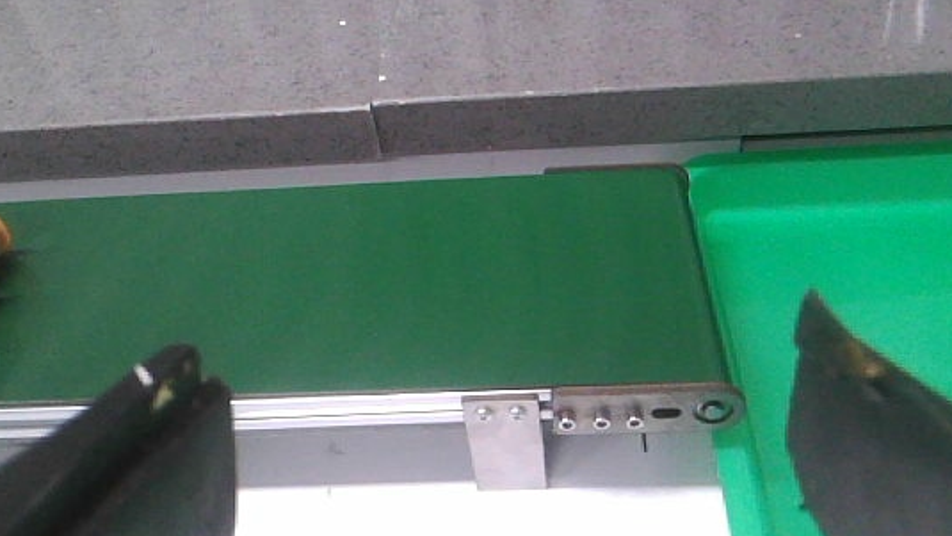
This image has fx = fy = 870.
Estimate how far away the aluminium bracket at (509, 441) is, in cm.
39.4
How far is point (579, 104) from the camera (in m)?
0.521
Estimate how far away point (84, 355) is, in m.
0.420
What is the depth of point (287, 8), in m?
0.650
